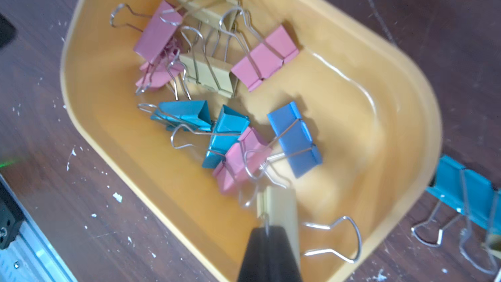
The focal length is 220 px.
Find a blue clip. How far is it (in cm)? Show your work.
Position in the image: (286, 122)
Endpoints: (281, 146), (309, 132)
Span in pixels = sqrt((309 - 281)^2 + (146 - 132)^2) = 31 px
Physical span ≈ 2.5 cm
Depth = focal length * physical span / span in pixels = 220 * 2.5 / 31 = 17.7 cm
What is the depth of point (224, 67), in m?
0.191
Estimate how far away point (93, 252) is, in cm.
27.8
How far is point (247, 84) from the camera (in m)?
0.186
